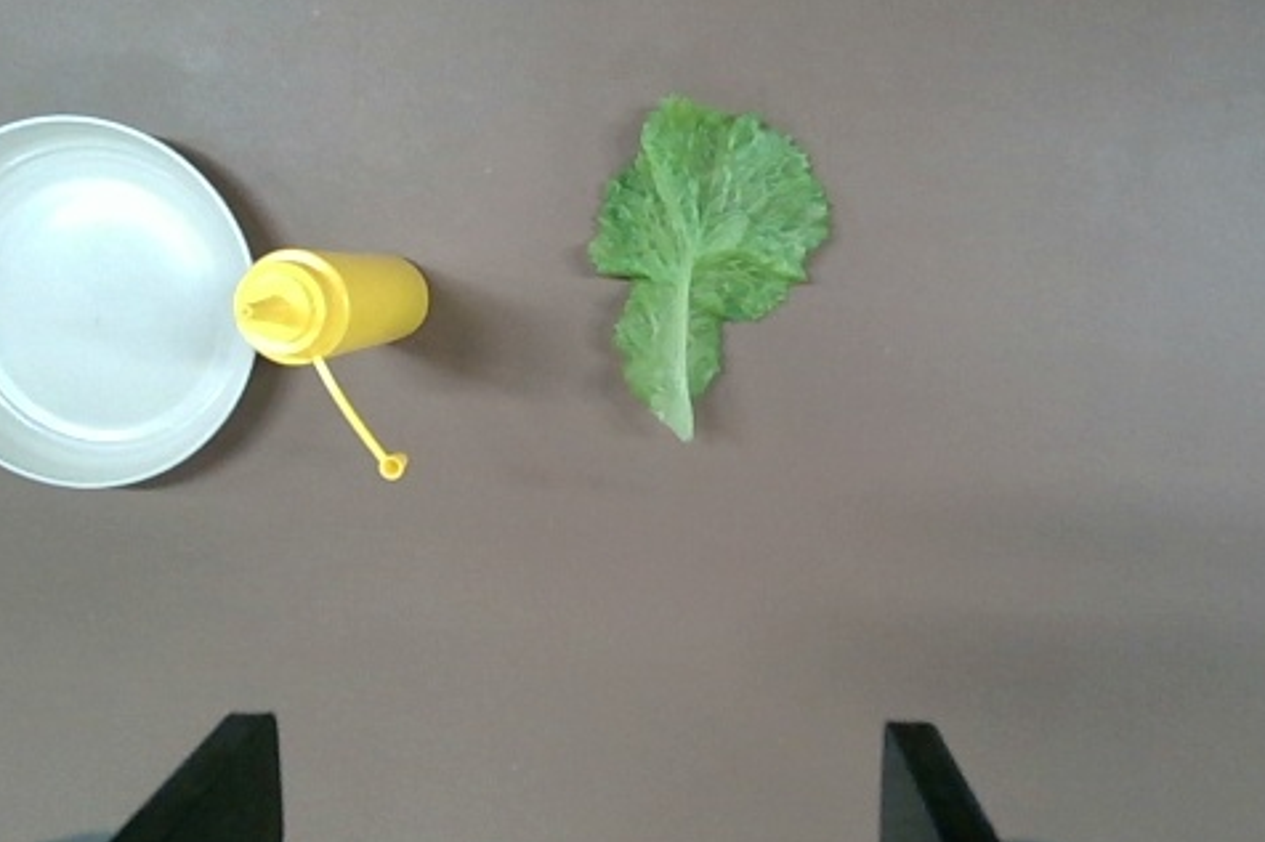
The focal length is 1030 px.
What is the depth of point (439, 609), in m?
0.58
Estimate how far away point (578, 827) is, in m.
0.59
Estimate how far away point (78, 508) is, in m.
0.58
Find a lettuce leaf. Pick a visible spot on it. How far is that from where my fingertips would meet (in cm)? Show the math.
Where the fingertips would meet: pixel (590, 744), depth ≈ 16.4 cm
Lettuce leaf: pixel (705, 248), depth ≈ 53.2 cm
Forward = object depth − fingertip depth = 53.2 − 16.4 = 36.8 cm
Right of the fingertips ≈ 3.5 cm
Down from the fingertips ≈ -12.3 cm
Straight-line distance = √(forward² + right² + down²) = √(36.8² + 3.5² + (-12.3)²) = 39.0 cm
